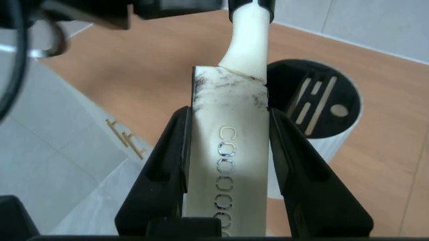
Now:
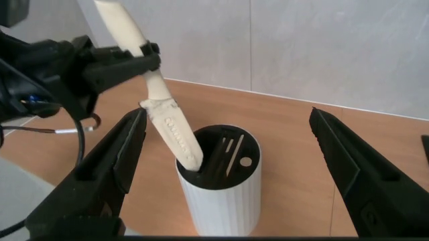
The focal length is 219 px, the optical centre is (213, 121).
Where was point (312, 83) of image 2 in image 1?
[415, 29]
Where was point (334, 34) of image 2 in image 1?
out of view
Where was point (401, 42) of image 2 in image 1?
out of view
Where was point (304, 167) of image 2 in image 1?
[380, 133]
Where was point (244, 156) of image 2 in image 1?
[337, 103]
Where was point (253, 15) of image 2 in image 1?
out of view
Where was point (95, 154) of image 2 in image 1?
on the gripper
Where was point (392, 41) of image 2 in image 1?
out of view
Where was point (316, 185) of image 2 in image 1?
[394, 155]
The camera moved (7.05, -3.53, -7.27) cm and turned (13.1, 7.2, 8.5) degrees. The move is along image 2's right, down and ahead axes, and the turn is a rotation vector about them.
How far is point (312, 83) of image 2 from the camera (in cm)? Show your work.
Same point in image 1: (415, 29)
Lens distortion: small
Without the rotation = (415, 29) rotated by (-13.1, -7.2, -8.5) degrees = (348, 67)
Disparity in x = 348 − 312 = 36 px
Pixels from centre = 348 − 213 = 135 px
Depth = (focal length × move right − pixels from centre × move ahead) / disparity = (219 × 7.05 − 135 × (-7.27)) / 36 = (1543.95 − (-981.45)) / 36 = 2525.4 / 36 = 70.2 cm
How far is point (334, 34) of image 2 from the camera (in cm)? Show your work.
Same point in image 1: out of view, so can't triangulate
Depth ≈ 57.2 cm
